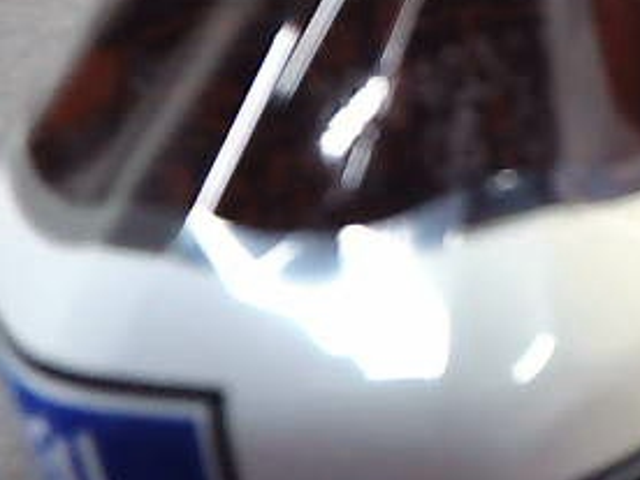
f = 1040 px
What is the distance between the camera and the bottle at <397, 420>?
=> ~2.1 inches
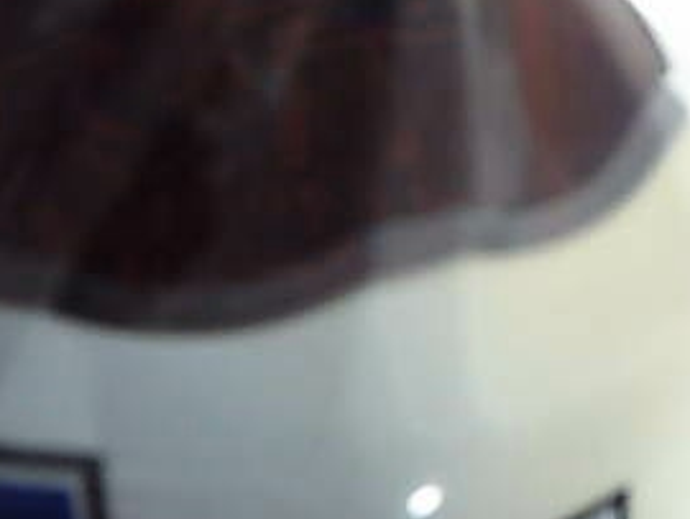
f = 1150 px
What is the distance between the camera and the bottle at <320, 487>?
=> ~1.8 inches
